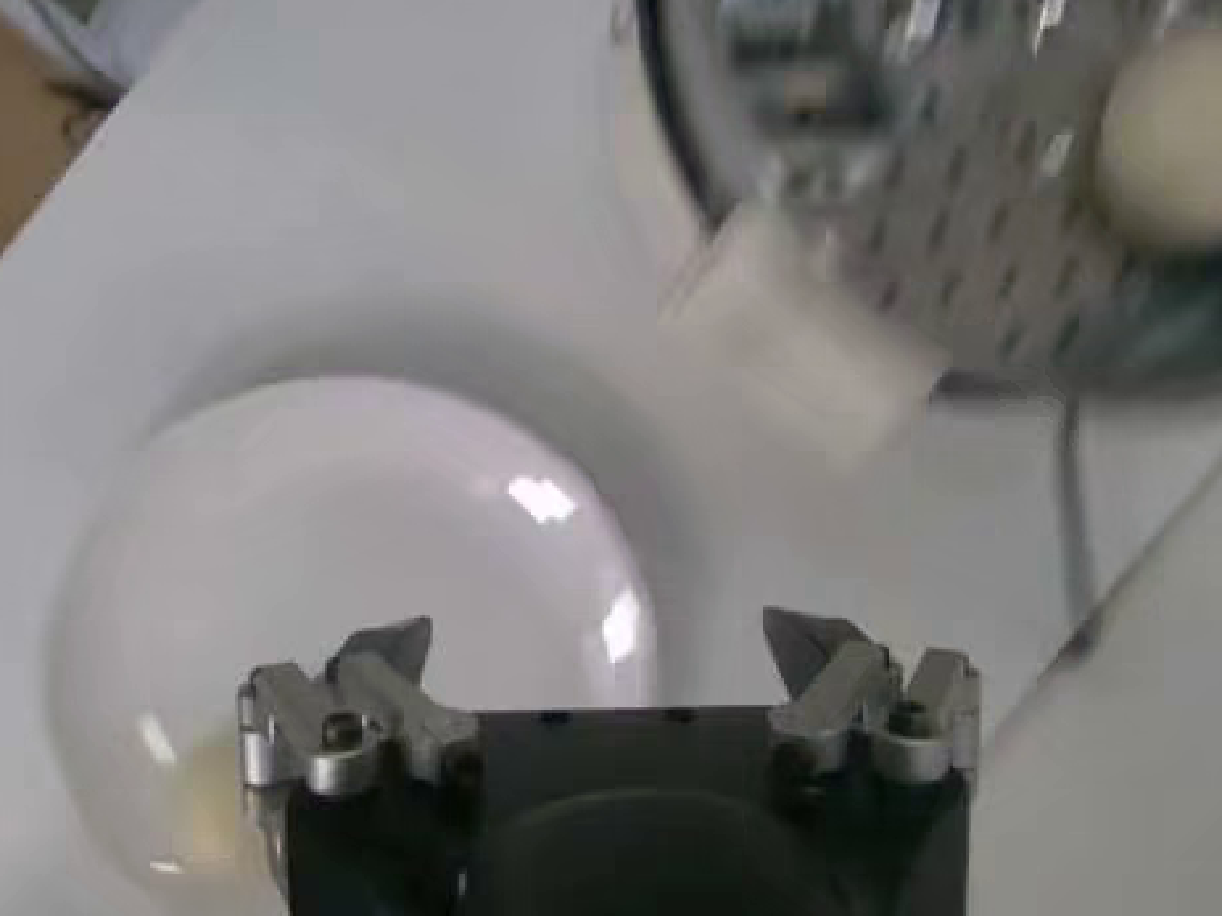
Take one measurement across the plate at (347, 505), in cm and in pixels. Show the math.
Actual span ≈ 30.2 cm
Edges: (56, 741), (585, 478)
Apparent span = √((585 − 56)² + (741 − 478)²) = 591 px
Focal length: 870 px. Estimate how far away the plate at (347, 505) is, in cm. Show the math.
Distance from the camera = focal length × actual span / apparent span = 870 × 30.2 / 591 = 44.5 cm
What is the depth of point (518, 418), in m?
0.47
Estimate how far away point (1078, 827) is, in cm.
54.0
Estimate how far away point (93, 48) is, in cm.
88.4
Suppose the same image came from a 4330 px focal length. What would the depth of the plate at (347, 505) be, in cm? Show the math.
Distance from the camera = focal length × actual span / apparent span = 4330 × 30.2 / 591 = 221.3 cm
